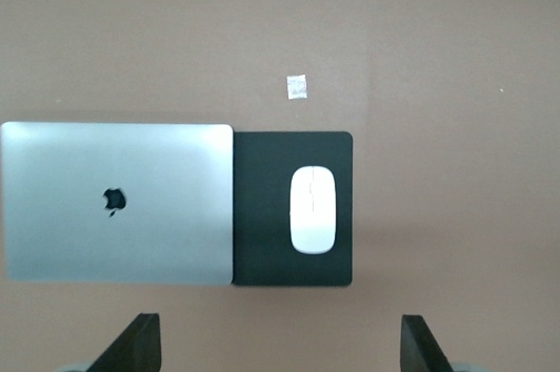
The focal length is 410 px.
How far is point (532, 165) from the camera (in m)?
0.529
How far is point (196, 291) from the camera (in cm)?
54.8
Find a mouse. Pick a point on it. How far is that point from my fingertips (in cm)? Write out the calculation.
Where the fingertips would meet: pixel (281, 324), depth ≈ 16.4 cm
Mouse: pixel (312, 184), depth ≈ 53.2 cm
Forward = object depth - fingertip depth = 53.2 - 16.4 = 36.8 cm
Right of the fingertips ≈ 1.6 cm
Down from the fingertips ≈ -4.4 cm
Straight-line distance = sqrt(forward^2 + right^2 + down^2) = sqrt(36.8^2 + 1.6^2 + (-4.4)^2) = 37.1 cm
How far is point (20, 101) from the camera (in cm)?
52.6
